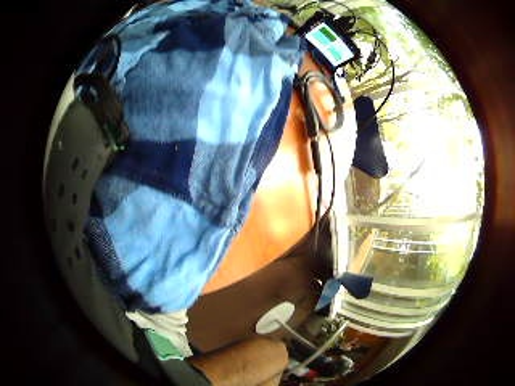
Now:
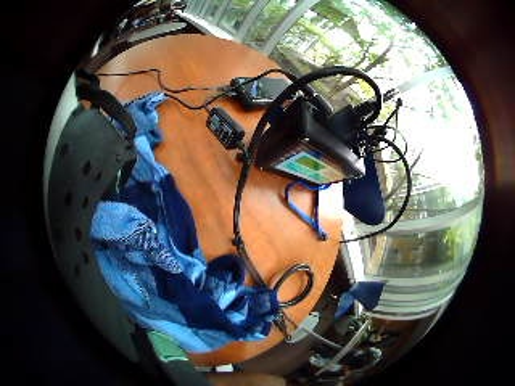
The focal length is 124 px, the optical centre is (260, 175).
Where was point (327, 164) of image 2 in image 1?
[335, 30]
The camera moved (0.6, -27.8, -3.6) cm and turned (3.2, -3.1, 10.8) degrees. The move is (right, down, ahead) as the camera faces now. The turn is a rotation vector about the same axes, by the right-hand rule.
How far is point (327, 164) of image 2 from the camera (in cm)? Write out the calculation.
Match in image 1: (335, 30)
Lens distortion: too large to triangulate
Depth ~ 15.2 cm
